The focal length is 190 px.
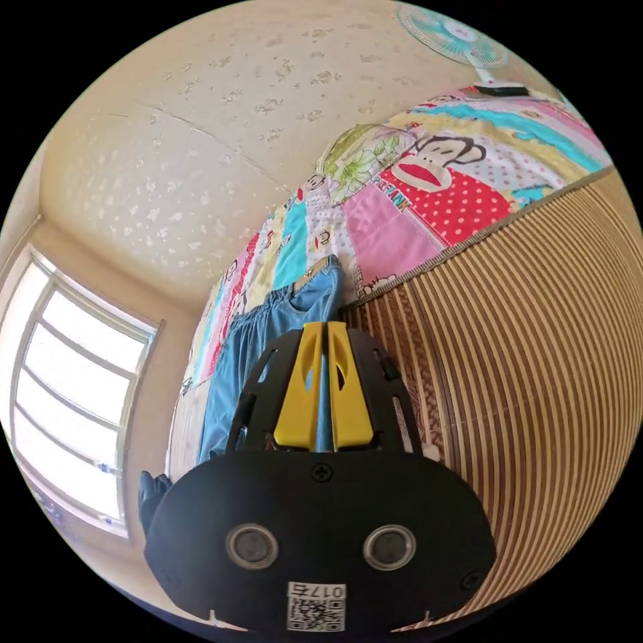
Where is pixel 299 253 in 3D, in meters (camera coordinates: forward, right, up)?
(0.440, -0.055, 0.184)

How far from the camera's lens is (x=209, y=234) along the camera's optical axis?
926 mm

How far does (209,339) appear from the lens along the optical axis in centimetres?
77.0

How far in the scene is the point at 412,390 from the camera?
0.150 m

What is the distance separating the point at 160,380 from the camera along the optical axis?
3.597 ft

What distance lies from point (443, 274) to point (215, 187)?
1067 mm

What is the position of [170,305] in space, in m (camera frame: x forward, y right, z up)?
(1.350, -1.344, 0.203)

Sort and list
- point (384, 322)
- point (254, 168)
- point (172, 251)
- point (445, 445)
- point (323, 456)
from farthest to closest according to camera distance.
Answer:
point (172, 251), point (254, 168), point (384, 322), point (445, 445), point (323, 456)

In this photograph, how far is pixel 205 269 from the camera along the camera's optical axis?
1151 millimetres

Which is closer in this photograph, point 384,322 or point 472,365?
point 472,365

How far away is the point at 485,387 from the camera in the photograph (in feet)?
0.352

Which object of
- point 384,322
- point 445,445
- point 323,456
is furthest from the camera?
point 384,322

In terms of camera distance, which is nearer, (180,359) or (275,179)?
(275,179)

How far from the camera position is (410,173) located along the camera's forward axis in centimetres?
26.7

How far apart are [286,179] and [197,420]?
1055 millimetres

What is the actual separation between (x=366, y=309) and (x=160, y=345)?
167.4cm

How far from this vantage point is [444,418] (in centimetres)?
12.1

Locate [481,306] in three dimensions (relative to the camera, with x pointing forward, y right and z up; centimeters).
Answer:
(13.0, 14.0, 2.0)

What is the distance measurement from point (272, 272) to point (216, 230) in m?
0.753

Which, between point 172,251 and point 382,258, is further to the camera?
point 172,251

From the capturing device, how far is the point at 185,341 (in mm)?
1363

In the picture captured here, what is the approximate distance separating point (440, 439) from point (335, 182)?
2.025 feet

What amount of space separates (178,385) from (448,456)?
166.9 centimetres
